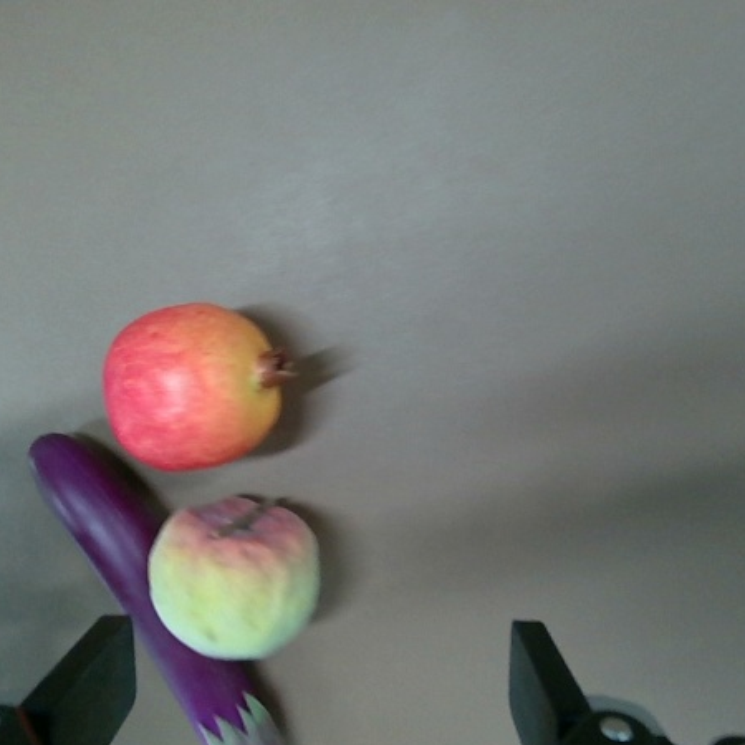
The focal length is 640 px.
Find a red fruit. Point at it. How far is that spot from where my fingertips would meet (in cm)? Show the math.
Where the fingertips would meet: at (327, 633), depth ≈ 16.4 cm
Red fruit: at (194, 373), depth ≈ 27.3 cm
Ahead = object depth − fingertip depth = 27.3 − 16.4 = 10.9 cm
Right of the fingertips ≈ -6.4 cm
Down from the fingertips ≈ -7.1 cm
Straight-line distance = √(ahead² + right² + down²) = √(10.9² + (-6.4)² + (-7.1)²) = 14.5 cm
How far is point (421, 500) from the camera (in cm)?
32.5
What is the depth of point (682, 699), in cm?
30.9
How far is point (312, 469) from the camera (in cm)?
33.6
